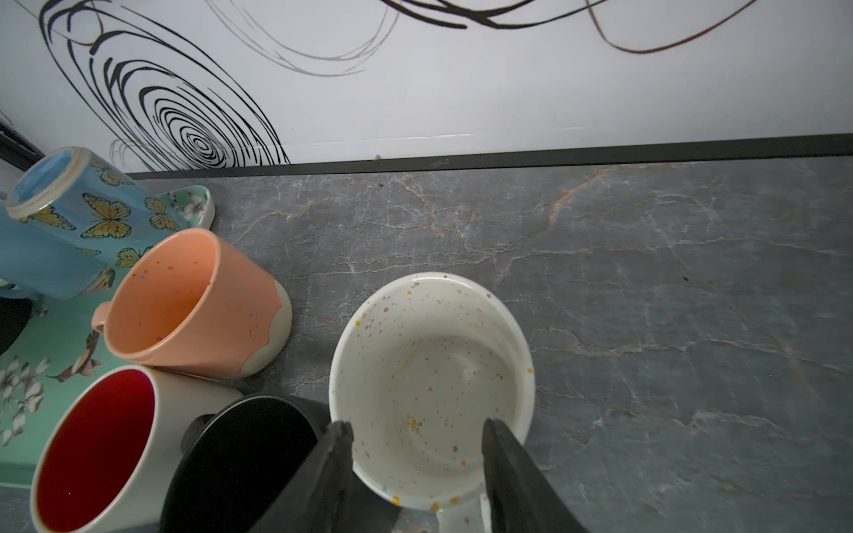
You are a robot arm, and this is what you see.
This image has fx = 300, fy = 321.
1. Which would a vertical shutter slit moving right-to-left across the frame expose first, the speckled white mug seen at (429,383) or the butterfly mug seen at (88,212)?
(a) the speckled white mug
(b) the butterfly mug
a
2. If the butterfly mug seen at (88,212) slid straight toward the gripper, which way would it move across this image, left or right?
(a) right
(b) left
a
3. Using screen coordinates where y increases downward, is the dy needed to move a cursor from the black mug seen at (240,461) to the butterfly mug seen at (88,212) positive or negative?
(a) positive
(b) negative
b
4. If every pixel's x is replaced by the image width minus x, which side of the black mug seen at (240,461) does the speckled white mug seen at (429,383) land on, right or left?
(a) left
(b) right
a
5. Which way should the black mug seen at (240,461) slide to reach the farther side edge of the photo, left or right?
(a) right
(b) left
a
